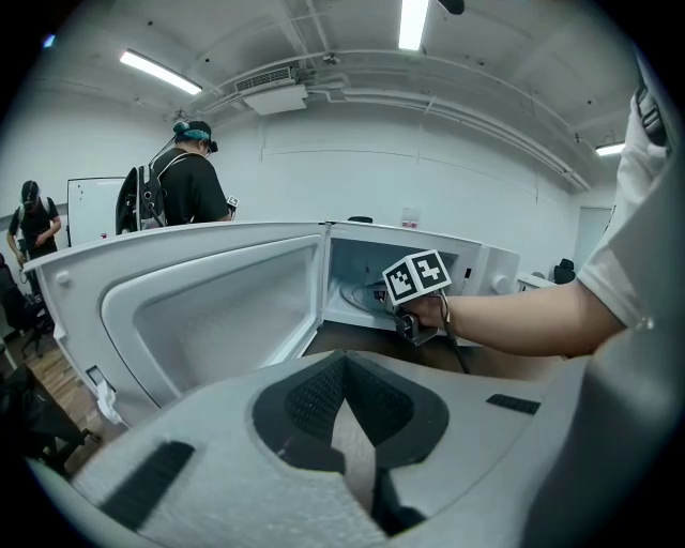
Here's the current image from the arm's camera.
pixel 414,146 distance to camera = 1.99 m
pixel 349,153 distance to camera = 2.17 m
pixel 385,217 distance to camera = 2.35 m
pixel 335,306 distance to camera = 0.41 m
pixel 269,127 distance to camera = 2.17 m
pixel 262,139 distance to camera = 2.24 m
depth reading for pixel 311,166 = 2.30 m
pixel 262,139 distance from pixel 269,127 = 0.25 m
